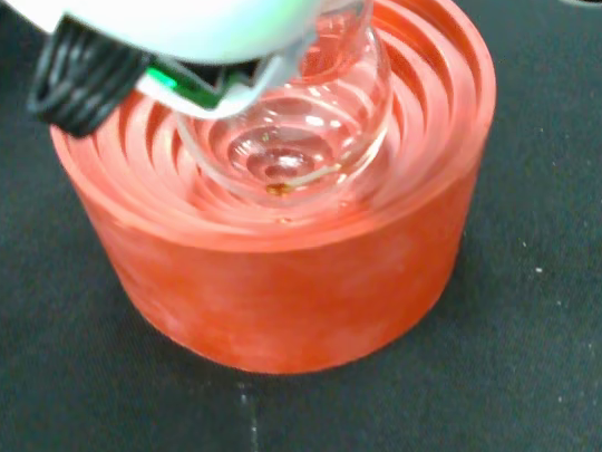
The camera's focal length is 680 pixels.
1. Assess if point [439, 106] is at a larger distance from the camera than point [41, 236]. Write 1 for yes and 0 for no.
0
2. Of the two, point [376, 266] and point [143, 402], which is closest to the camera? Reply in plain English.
Of point [376, 266] and point [143, 402], nearest the camera position is point [376, 266].
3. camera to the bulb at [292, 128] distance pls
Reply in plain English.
From the lens, the bulb at [292, 128] is about 14.4 centimeters away.
